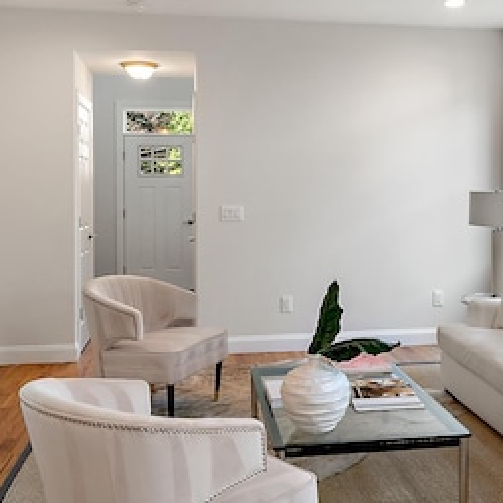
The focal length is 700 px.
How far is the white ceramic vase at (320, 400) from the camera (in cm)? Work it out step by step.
Edges: (315, 355), (315, 434)
Actual span: about 29.4 cm
Span in the image = 434 - 355 = 79 px
Distance from the camera = focal length * actual span / span in the image = 700 * 29.4 / 79 = 260.5 cm
